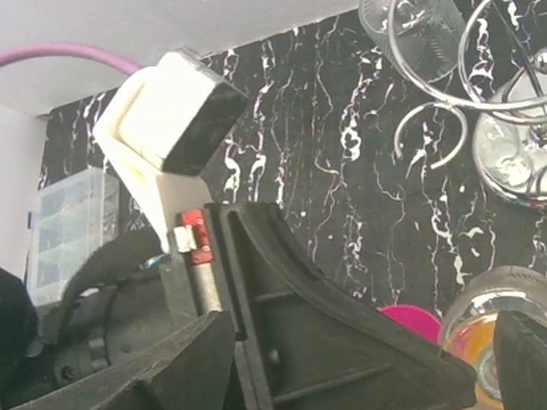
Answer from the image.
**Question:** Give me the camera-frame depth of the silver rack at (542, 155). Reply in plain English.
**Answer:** The range from the camera to the silver rack at (542, 155) is 508 mm.

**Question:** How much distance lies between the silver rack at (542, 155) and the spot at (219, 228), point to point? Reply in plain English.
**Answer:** The estimated distance from the spot at (219, 228) to the silver rack at (542, 155) is 399 mm.

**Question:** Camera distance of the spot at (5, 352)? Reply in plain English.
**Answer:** In camera coordinates, the spot at (5, 352) has a depth of 217 mm.

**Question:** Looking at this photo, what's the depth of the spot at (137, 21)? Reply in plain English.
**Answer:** Along the camera's viewing axis, the spot at (137, 21) is 802 mm out.

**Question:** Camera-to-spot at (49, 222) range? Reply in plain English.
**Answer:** The spot at (49, 222) sits 872 mm from the camera.

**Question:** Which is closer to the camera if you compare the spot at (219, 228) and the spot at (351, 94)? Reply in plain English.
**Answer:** Between the spot at (219, 228) and the spot at (351, 94), the one more in the foreground is the spot at (219, 228).

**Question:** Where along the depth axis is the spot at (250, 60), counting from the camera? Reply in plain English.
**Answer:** From where the picture was taken, the spot at (250, 60) is about 797 mm away.

